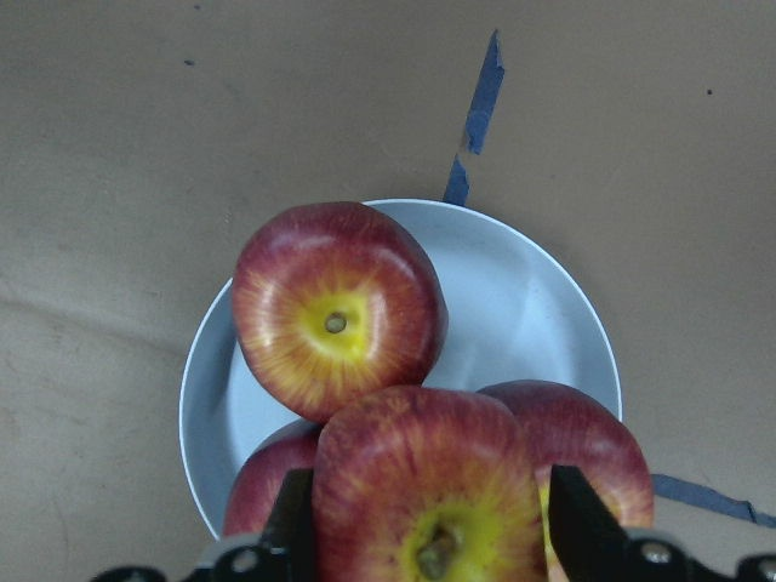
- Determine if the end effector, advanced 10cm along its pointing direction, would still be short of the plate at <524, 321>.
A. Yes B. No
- B.
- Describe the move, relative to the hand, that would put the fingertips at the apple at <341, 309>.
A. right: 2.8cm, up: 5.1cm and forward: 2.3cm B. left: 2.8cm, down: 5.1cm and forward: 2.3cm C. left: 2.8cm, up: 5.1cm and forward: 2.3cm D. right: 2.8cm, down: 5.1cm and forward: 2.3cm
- C.
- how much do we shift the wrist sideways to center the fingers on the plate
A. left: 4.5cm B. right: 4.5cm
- B.
